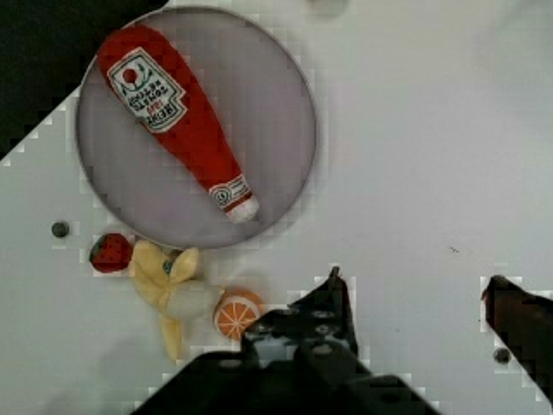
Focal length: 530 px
Nearer to camera: the surface at (139,89), or the surface at (120,296)?
=> the surface at (139,89)
Nearer to camera: the surface at (4,312), or the surface at (206,386)?
=> the surface at (206,386)
Nearer to camera: the surface at (324,350), or the surface at (368,287)?
=> the surface at (324,350)
camera to the ketchup plate near (287,130) distance pls
In centimeters, please.
=> 55.4 cm
please estimate depth for the surface at (142,324)
In centimeters, please.
=> 57.5 cm
Tell me how far it is between the ketchup plate near (287,130) and the surface at (324,350). In centimeters, please.
=> 45.6 cm
